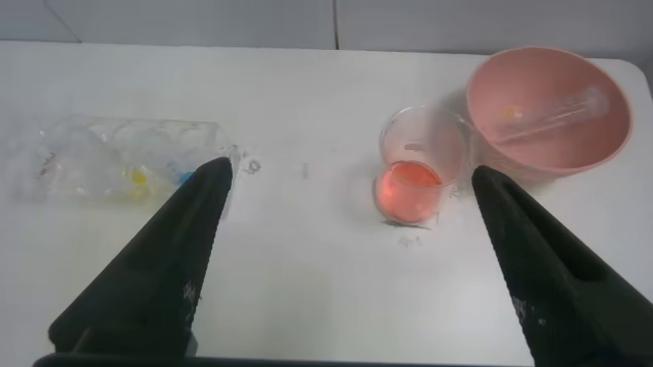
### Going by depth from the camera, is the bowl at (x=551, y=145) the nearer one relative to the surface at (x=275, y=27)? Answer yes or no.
Yes.

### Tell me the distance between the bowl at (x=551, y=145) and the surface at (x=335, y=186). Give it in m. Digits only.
0.246

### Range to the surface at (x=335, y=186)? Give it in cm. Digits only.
37.9

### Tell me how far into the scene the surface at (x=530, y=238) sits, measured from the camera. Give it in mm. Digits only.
82

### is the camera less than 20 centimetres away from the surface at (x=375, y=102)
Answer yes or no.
No.

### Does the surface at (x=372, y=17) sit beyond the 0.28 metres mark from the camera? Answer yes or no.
Yes.

